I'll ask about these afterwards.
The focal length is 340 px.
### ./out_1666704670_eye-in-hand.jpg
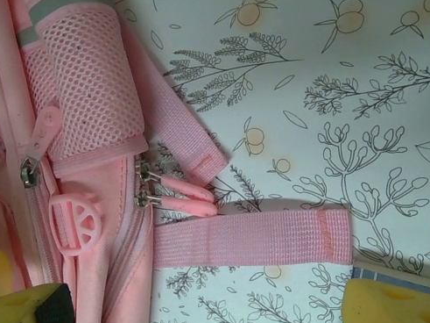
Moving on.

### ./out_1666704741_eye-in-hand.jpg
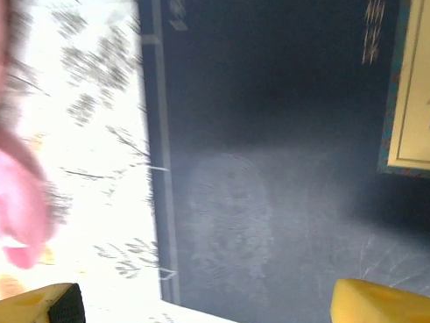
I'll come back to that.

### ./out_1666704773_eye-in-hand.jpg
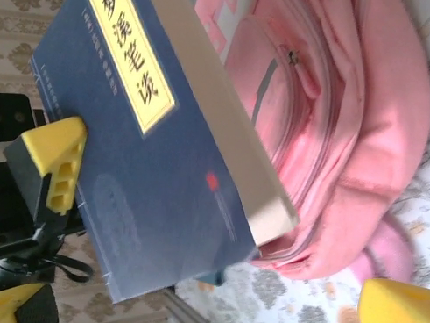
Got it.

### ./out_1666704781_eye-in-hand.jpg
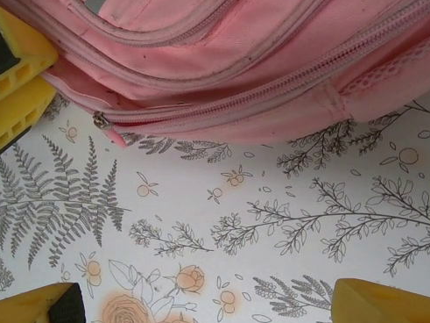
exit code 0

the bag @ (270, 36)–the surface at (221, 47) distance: 2.5 cm.
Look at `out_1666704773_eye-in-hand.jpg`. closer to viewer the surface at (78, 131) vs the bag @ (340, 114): The surface at (78, 131).
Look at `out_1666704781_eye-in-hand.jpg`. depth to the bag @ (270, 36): 15.8 cm.
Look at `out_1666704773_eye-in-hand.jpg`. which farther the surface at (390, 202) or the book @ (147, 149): The surface at (390, 202).
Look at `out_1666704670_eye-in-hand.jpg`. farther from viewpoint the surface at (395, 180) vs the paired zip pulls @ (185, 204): The paired zip pulls @ (185, 204).
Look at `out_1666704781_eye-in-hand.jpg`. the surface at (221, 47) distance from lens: 16.9 cm.
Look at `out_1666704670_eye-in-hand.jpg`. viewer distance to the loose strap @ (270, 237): 17.5 cm.
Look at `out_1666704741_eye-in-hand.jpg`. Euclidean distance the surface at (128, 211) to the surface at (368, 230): 10.3 cm.
